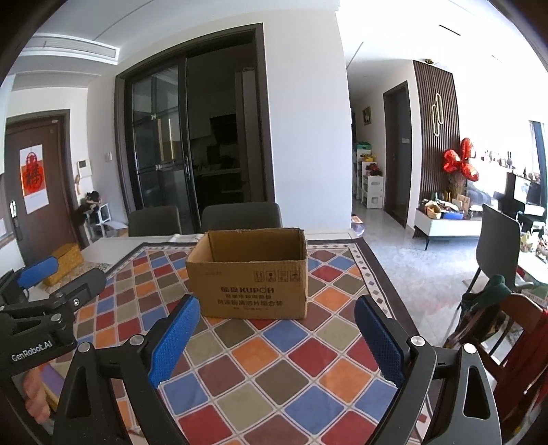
For the spot at pixel (409, 152) versus the spot at pixel (202, 187), the deeper object is the spot at pixel (202, 187).
Depth-wise, of the spot at pixel (142, 330) and the spot at pixel (209, 157), the nearer is the spot at pixel (142, 330).
Straight-line distance, the spot at pixel (409, 152) to the spot at pixel (239, 222): 9.4 ft.
Going straight from the spot at pixel (142, 330) to the spot at pixel (338, 188) covers 4.9 ft.
Relative to the camera, the spot at pixel (365, 352) sits at a depth of 1.0 ft.
